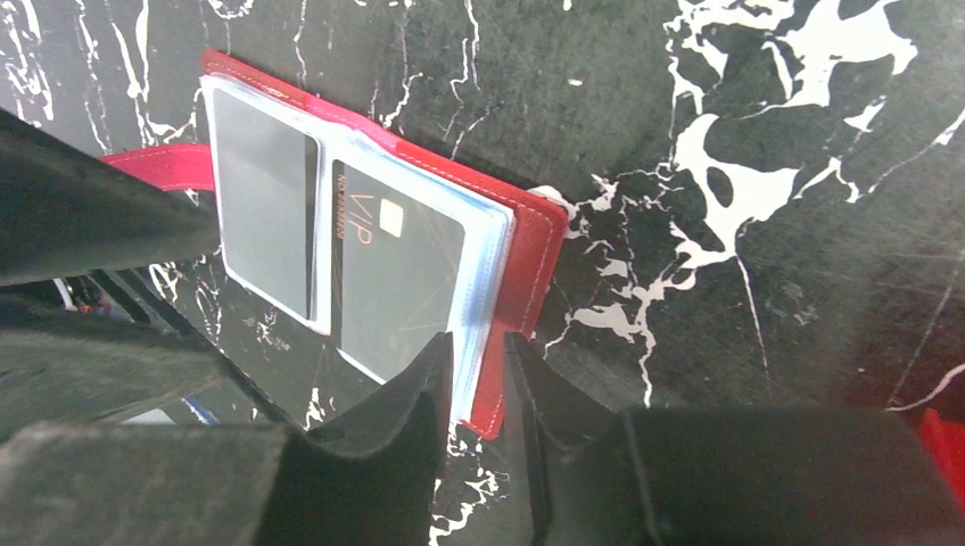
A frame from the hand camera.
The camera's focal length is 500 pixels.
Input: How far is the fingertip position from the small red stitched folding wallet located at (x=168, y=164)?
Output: about 16.4cm
